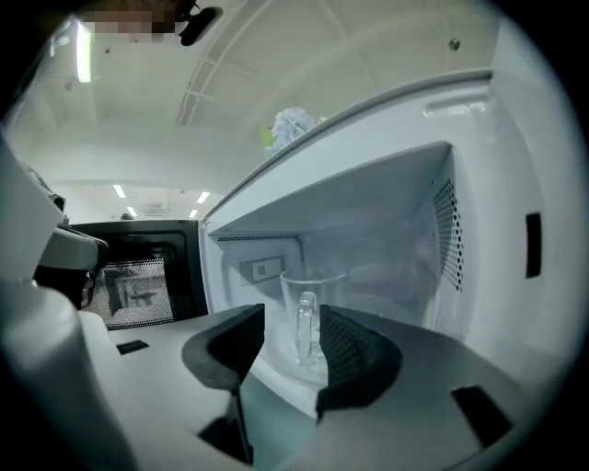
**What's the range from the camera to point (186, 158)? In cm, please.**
It's roughly 196.6 cm from the lens.

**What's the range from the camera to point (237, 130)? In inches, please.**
Somewhere near 95.7 in.

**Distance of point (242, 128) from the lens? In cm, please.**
Maybe 241.9 cm.

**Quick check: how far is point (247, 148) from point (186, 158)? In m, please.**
That's roughly 1.307 m.

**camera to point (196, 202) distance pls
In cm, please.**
About 494.4 cm from the camera.

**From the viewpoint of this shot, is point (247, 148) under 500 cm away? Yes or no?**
yes

